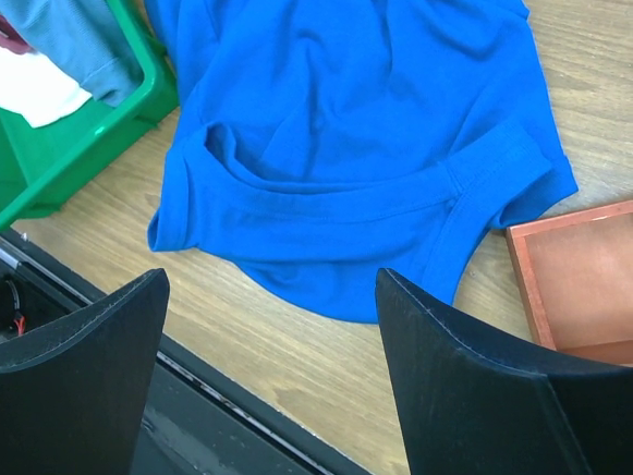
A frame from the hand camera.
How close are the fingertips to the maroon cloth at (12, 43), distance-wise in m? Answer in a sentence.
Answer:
It measures 0.442 meters.
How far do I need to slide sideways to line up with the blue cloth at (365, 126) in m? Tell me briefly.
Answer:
Around 0.068 meters to the right.
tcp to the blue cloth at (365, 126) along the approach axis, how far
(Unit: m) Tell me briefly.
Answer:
Looks like 0.186 meters.
